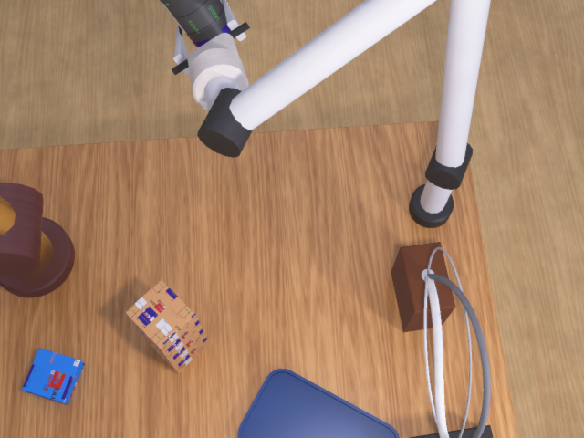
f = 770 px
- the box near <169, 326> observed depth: 1.08 m
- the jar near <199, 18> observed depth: 1.08 m
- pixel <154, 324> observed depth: 1.08 m
